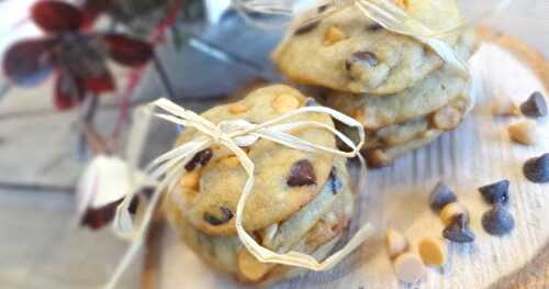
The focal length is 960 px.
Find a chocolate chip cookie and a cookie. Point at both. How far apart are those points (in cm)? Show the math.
Chocolate chip cookie: at (269, 163), depth ≈ 32.9 cm
Cookie: at (305, 241), depth ≈ 33.5 cm
Gap in the image plane ≈ 3.0 cm
Depth gap = 33.5 − 32.9 = 0.6 cm
Total distance = √(gap in the image plane² + depth gap²) = √(3.0² + 0.6²) = 3.1 cm
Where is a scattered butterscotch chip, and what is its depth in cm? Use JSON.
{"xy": [251, 266], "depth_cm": 33.1}
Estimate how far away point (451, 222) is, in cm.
34.9
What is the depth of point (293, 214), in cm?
32.9
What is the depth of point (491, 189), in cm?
35.4
